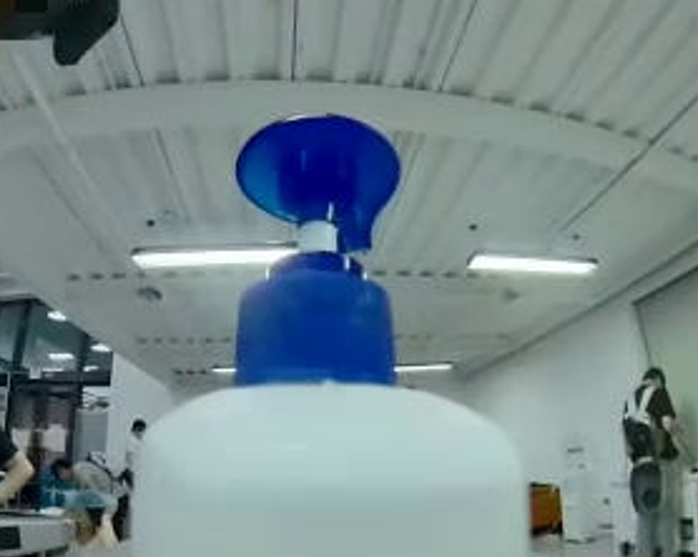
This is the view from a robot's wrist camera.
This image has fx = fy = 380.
Let me know whether point <149, 212> is farther from the camera than 5 m. Return JSON.
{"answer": false}
Guess how far point <628, 106> is from the lens. Use metres. Return JSON.
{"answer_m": 1.90}
Which of point <382, 84> and point <621, 352> is the camera farther from? Return JSON.
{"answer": "point <621, 352>"}
